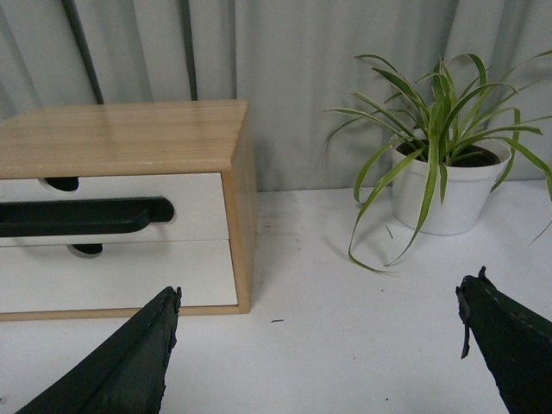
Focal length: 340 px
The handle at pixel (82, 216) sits 331 millimetres from the camera.
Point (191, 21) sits 522 millimetres from the camera.
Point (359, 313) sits 432 millimetres from the camera.
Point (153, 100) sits 587 millimetres from the camera.
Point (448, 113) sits 504 millimetres from the camera.
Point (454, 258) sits 517 millimetres from the camera.
